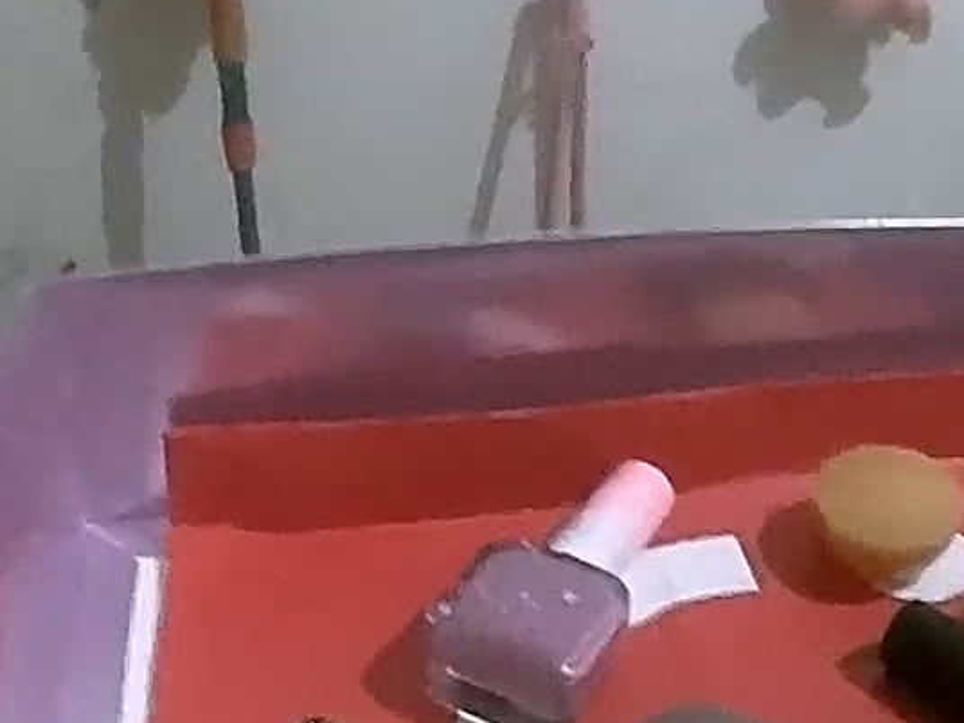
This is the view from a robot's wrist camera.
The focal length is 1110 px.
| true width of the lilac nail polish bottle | 3.3 cm. |
